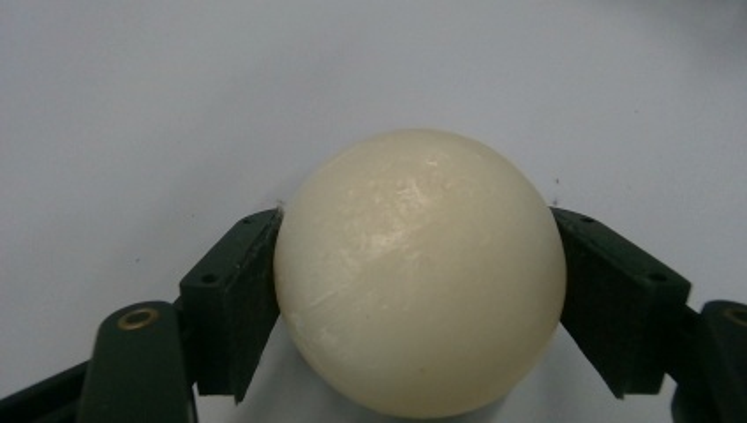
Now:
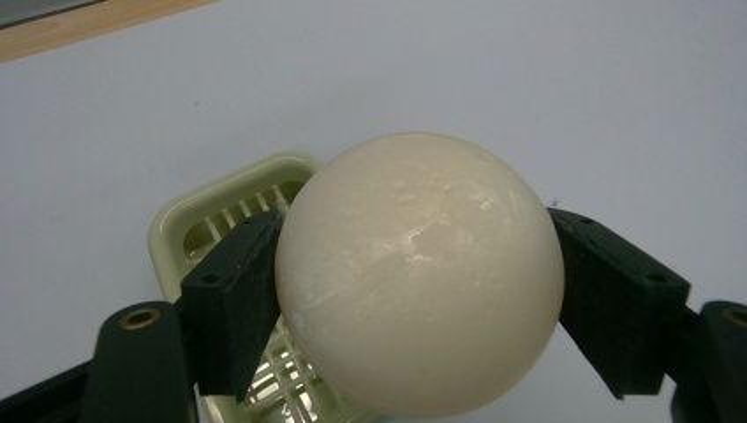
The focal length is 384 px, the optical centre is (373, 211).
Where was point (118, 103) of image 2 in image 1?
out of view
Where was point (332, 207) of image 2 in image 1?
moved
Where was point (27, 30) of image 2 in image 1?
out of view
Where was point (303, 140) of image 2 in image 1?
out of view
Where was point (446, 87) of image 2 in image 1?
out of view
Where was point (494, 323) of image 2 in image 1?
moved
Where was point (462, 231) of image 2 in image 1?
moved
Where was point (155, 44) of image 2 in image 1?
out of view
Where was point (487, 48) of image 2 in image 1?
out of view
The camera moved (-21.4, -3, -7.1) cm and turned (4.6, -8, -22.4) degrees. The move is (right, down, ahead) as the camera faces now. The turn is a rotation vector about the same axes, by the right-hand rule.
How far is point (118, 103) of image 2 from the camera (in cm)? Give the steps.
In image 1: out of view, so can't triangulate
Depth by eye ≈ 23.6 cm
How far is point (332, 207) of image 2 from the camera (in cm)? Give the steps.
In image 1: it moved, so can't triangulate
Depth by eye ≈ 8.1 cm
